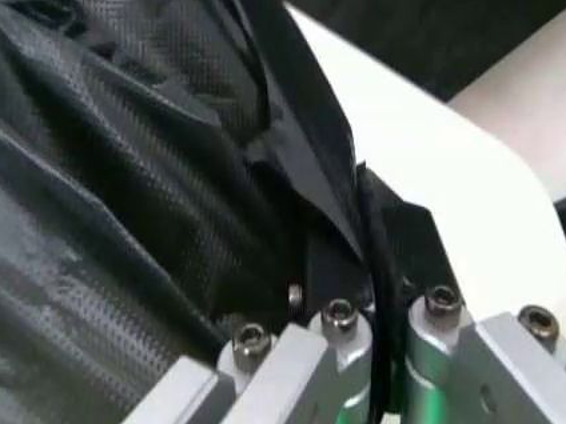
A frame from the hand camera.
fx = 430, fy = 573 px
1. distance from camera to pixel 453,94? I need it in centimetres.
37.6
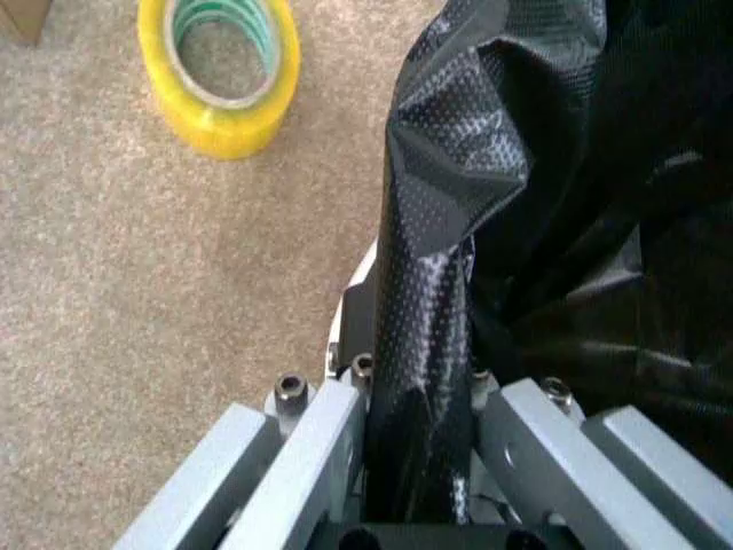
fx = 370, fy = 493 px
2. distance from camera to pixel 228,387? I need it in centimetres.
30.2
